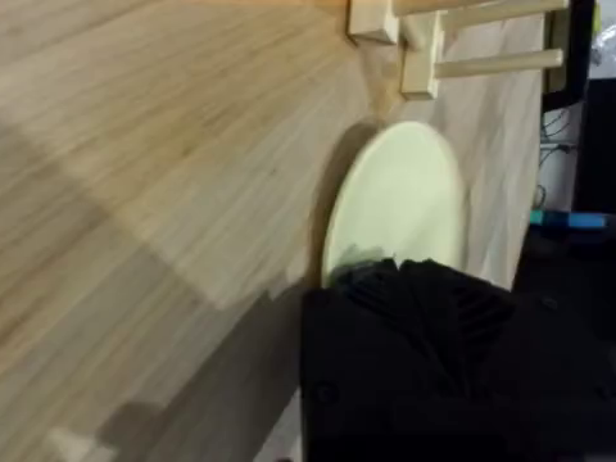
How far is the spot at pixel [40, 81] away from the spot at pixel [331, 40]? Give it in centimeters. 12.0
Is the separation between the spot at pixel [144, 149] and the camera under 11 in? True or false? True
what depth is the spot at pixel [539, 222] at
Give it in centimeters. 235.0
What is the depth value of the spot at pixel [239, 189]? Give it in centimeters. 13.9
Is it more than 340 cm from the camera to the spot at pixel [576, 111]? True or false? False
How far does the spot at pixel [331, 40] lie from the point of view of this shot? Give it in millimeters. 180
